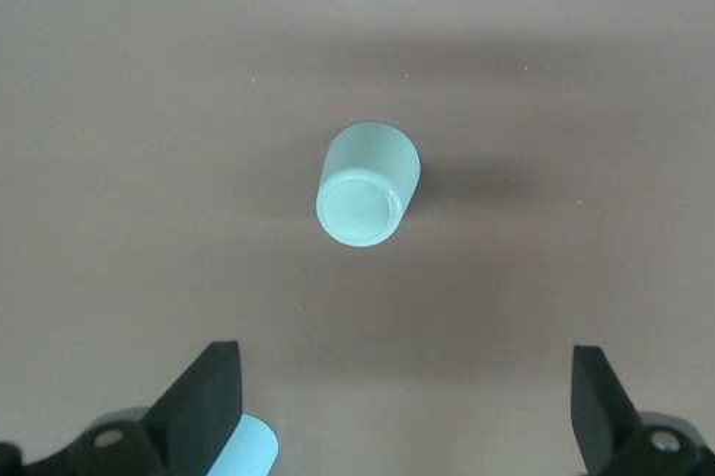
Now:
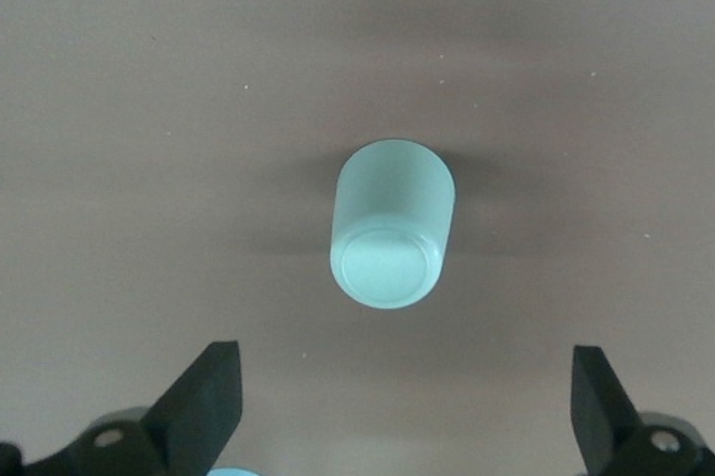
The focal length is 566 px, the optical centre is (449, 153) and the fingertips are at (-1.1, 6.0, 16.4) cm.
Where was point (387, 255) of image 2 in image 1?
[360, 200]
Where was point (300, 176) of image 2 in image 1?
[295, 152]
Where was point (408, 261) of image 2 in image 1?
[376, 205]
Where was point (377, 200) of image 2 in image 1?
[354, 159]
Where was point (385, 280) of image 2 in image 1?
[357, 218]
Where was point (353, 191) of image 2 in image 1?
[335, 157]
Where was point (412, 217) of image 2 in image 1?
[381, 173]
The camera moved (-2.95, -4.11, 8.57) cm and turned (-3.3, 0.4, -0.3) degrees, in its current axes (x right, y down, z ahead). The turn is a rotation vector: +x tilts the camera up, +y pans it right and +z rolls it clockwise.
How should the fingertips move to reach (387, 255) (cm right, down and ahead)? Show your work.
Match in image 1: (360, 200)
Lens distortion: small
Without the rotation = (360, 200) rotated by (3.3, -0.4, 0.3) degrees = (356, 167)
Parallax in y = 167 - 255 = -88 px
Pixels from centre = 167 - 153 = 14 px
Depth = (focal length * move down - pixels from centre * move ahead) / parallax = (566 * (-4.11) - 14 * 8.57) / (-88) = (-2326.26 - 119.98) / (-88) = -2446.24 / (-88) = 27.8 cm
Right of the camera = (x - centre x) * depth / focal length = (387 - 449) * 27.8 / 566 = -3.0 cm
Down from the camera = (y - centre y) * depth / focal length = (255 - 153) * 27.8 / 566 = 5.0 cm
From the fingertips = (right, down, depth) - fingertips = (-3.0, 5.0, 27.8) - (-1.1, 6.0, 16.4) = (-1.9, -1.0, 11.4) cm
Between the fingers? no
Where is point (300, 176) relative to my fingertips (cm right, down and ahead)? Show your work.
Match in image 1: (295, 152)
Lens distortion: small
Without the rotation = (295, 152) rotated by (3.3, -0.4, 0.3) degrees = (291, 119)
Parallax in y = 119 - 176 = -57 px
Pixels from centre = 119 - 153 = -34 px
Depth = (focal length * move down - pixels from centre * move ahead) / parallax = (566 * (-4.11) - (-34) * 8.57) / (-57) = (-2326.26 - (-291.38)) / (-57) = -2034.88 / (-57) = 35.7 cm
Right of the camera = (x - centre x) * depth / focal length = (300 - 449) * 35.7 / 566 = -9.4 cm
Down from the camera = (y - centre y) * depth / focal length = (176 - 153) * 35.7 / 566 = 1.5 cm
From the fingertips = (right, down, depth) - fingertips = (-9.4, 1.5, 35.7) - (-1.1, 6.0, 16.4) = (-8.3, -4.5, 19.3) cm
Between the fingers? no
